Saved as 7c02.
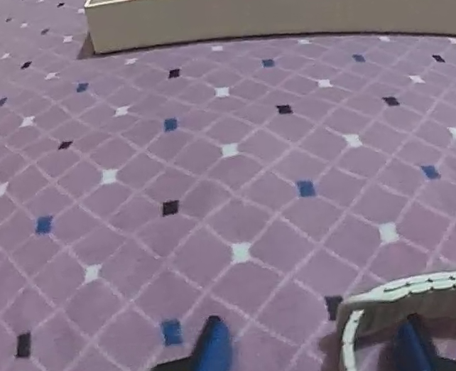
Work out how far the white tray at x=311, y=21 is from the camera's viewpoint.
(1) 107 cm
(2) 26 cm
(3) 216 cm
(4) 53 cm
(2)
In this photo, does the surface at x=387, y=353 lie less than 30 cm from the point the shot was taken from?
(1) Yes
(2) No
(1)
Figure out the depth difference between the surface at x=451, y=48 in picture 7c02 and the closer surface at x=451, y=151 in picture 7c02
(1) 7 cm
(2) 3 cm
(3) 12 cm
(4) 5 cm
(1)
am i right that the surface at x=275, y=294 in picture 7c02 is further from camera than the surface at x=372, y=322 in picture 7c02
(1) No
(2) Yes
(2)
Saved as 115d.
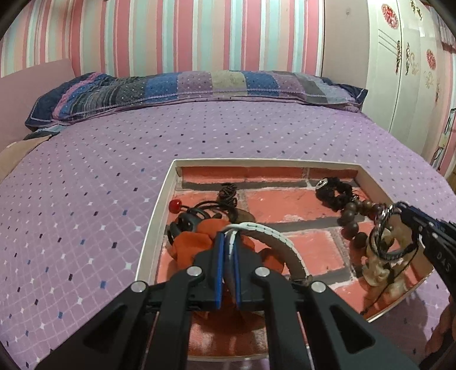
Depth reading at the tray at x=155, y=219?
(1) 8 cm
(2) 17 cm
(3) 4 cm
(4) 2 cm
(2)
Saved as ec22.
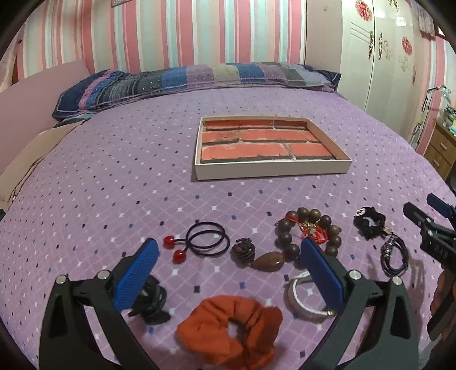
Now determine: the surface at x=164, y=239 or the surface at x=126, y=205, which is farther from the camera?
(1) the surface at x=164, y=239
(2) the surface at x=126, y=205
(2)
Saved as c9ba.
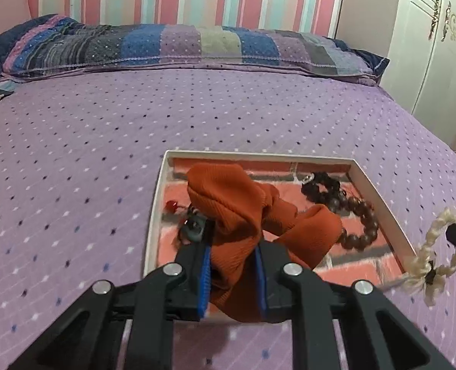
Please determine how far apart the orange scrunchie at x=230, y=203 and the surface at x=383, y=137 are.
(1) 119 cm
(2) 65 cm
(2)
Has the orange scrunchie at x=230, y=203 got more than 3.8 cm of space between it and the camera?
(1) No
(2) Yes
(2)
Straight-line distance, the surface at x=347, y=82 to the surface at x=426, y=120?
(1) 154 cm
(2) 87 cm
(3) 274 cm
(2)
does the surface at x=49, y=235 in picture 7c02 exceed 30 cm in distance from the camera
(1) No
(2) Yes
(1)
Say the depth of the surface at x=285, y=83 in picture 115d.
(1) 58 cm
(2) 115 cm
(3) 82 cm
(3)
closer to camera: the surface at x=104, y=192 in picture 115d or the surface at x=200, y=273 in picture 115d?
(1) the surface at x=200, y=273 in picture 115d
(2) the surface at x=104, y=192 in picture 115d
(1)
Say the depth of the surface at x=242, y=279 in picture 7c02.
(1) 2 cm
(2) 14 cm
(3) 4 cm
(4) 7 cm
(2)
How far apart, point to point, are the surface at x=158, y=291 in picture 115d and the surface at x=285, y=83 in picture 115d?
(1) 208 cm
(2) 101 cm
(2)
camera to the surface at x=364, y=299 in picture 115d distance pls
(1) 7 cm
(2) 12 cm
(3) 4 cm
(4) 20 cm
(2)
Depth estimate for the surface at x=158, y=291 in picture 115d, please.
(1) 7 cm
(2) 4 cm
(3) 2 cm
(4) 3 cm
(1)
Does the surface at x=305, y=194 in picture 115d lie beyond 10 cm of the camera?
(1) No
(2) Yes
(2)
